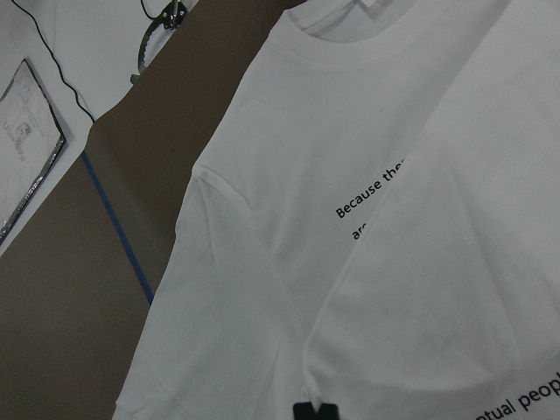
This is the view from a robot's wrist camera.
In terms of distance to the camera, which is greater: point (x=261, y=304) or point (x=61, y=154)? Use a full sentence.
From the camera's viewpoint, the farther of point (x=261, y=304) and point (x=61, y=154) is point (x=61, y=154).

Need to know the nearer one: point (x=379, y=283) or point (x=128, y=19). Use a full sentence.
Between point (x=379, y=283) and point (x=128, y=19), the one that comes first in depth is point (x=379, y=283).

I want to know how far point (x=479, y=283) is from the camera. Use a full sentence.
Point (x=479, y=283) has a depth from the camera of 26.3 cm.

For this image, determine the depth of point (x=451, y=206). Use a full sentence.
The distance between the lens and point (x=451, y=206) is 26.8 cm.

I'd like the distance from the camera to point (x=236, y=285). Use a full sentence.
Relative to the camera, point (x=236, y=285) sits at a depth of 39.5 cm.

